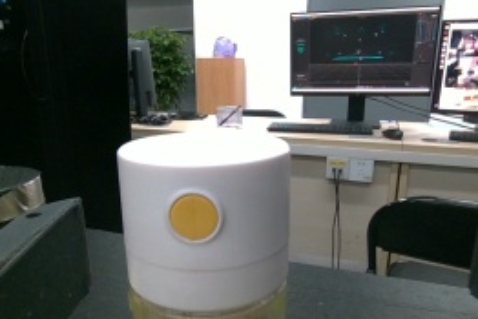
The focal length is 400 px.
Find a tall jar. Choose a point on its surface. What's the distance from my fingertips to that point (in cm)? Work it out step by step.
Where the fingertips would meet: at (272, 209), depth ≈ 11.2 cm
Tall jar: at (203, 181), depth ≈ 11.2 cm
Ahead = object depth - fingertip depth = 11.2 - 11.2 = 0.0 cm
Right of the fingertips ≈ -1.9 cm
Down from the fingertips ≈ -0.8 cm
Distance = √(ahead² + right² + down²) = √(0.0² + (-1.9)² + (-0.8)²) = 2.1 cm
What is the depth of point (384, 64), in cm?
165.6
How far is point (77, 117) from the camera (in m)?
1.42
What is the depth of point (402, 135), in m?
1.47
